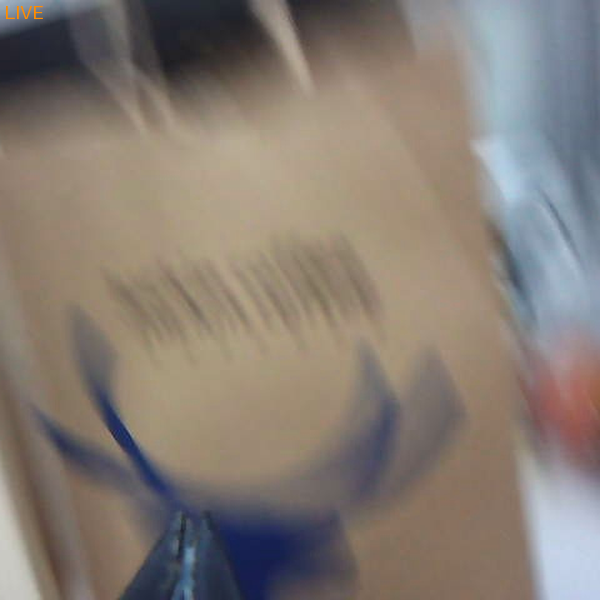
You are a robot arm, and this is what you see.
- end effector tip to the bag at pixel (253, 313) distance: 5.8 in
